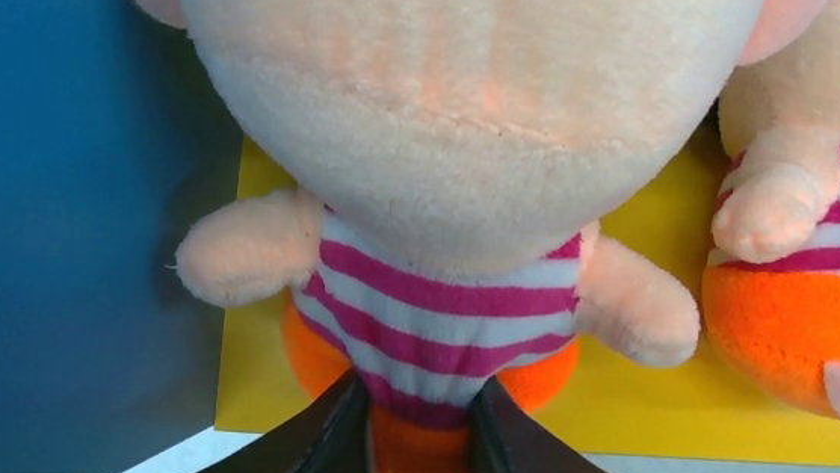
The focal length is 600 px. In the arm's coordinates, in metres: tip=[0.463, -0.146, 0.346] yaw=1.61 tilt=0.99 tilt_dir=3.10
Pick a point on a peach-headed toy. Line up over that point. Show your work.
Peach-headed toy: at (464, 95)
Where the gripper would land: (425, 374)
Offset right in the picture ≈ 0.000 m
Offset up in the picture ≈ 0.040 m
Picture right, in the arm's axes = (cos(yaw), sin(yaw)) = (cos(1.61), sin(1.61)) = (-0.039, 0.999)
Picture up, in the arm's axes = (-sin(yaw), cos(yaw)) = (-0.999, -0.039)
Move = offset right × picture right + offset up × picture up = 0.000 × (-0.039, 0.999) + 0.040 × (-0.999, -0.039) = (-0.040, -0.002) m
Goal = tip + move = (0.463, -0.146) + (-0.040, -0.002) = (0.423, -0.148) m
Length of the move = √((-0.040)² + (-0.002)²) = 0.040 m
Lined up to begin with (within 0.02 m)? 0.040 ≥ 0.02, so no
